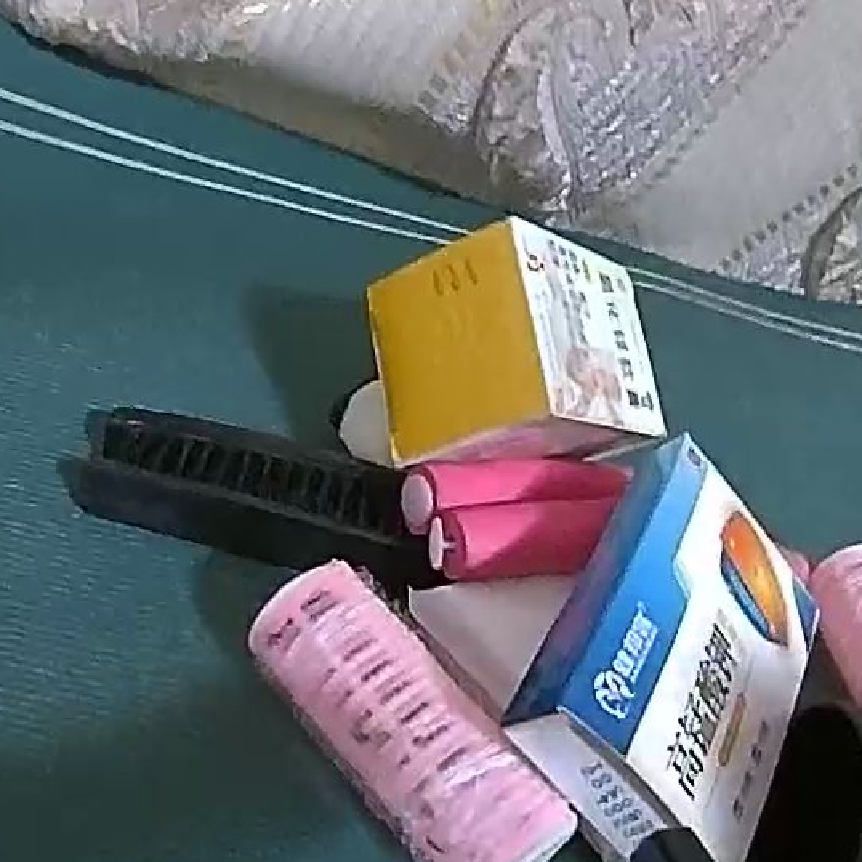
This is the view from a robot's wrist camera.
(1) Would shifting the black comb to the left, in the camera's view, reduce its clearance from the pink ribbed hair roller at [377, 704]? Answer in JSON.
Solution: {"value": "no"}
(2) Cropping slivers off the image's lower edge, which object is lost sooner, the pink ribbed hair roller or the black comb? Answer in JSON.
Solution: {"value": "the pink ribbed hair roller"}
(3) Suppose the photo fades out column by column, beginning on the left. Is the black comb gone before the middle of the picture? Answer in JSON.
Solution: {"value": "yes"}
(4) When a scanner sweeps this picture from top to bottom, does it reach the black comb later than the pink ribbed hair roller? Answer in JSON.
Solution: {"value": "no"}
